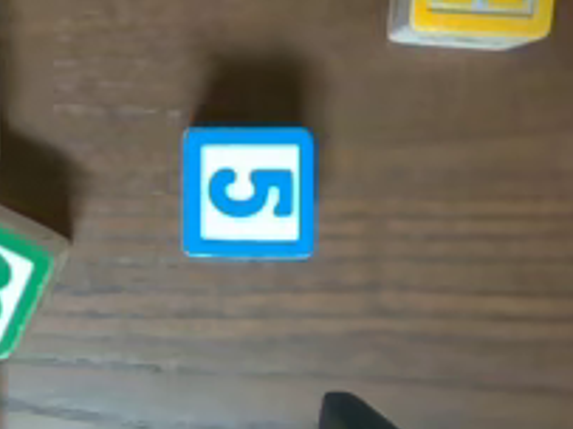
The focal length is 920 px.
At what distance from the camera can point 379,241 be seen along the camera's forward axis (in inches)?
9.94

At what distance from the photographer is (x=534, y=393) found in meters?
0.259

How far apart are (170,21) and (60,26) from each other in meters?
0.030

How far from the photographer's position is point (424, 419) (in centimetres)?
25.7

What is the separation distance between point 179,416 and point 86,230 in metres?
0.056

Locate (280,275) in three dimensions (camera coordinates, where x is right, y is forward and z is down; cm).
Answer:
(-0.3, 25.1, 1.6)

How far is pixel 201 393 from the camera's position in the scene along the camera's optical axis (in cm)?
25.2

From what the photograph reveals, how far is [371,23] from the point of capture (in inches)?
9.77

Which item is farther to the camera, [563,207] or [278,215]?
[563,207]

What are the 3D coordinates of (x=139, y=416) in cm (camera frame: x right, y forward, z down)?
(-4.0, 25.2, 5.5)

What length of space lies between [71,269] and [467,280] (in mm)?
102

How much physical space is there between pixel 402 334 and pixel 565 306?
0.132ft

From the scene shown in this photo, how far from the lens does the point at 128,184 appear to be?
0.809 ft

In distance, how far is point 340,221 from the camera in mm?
251

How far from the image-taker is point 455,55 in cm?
25.0

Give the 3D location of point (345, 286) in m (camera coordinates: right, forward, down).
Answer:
(0.014, 0.253, 0.019)

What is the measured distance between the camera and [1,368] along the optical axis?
0.248 metres

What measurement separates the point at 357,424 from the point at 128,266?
0.165 meters

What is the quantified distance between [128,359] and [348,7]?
0.110 metres
